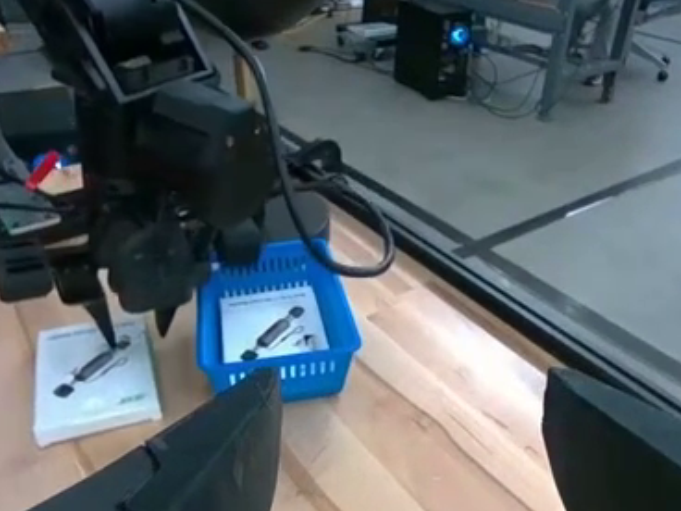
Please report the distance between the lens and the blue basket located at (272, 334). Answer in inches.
19.3 inches
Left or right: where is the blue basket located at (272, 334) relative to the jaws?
left
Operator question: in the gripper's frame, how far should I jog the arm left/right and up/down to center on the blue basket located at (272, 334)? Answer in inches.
3.4 inches to the left, 5.8 inches down
